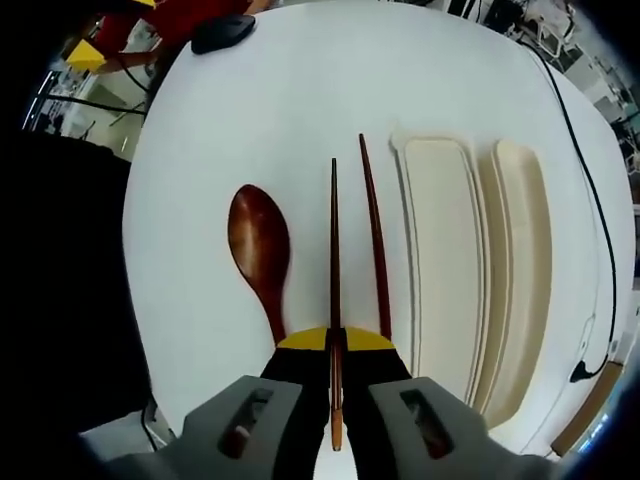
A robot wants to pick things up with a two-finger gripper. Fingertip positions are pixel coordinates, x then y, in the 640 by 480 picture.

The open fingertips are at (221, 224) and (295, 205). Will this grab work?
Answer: Yes

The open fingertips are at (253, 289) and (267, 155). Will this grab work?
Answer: No

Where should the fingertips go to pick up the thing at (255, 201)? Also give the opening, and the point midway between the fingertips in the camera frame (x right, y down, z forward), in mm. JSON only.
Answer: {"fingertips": [[208, 242], [321, 220]], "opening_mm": 80, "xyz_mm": [-45, -1, 125]}

